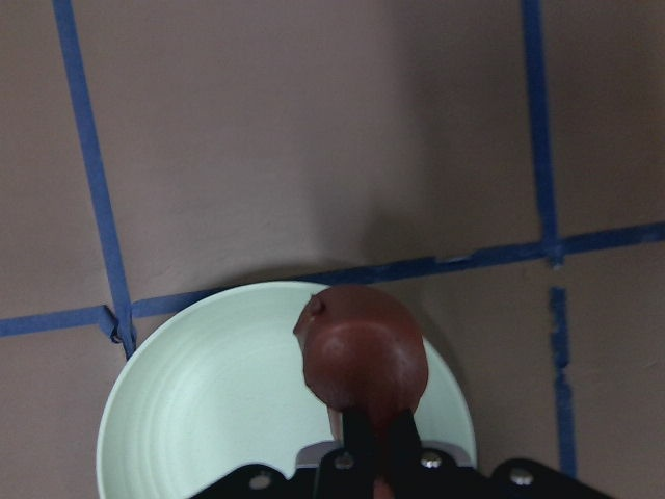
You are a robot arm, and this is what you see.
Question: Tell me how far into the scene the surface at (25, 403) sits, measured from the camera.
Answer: Maybe 281 millimeters.

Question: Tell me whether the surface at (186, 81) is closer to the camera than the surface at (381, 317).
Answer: No

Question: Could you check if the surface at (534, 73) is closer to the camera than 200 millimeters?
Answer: No

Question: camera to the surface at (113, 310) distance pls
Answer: Around 274 millimeters.

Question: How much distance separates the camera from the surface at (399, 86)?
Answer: About 257 millimeters from the camera.

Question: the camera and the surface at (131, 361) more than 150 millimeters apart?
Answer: Yes

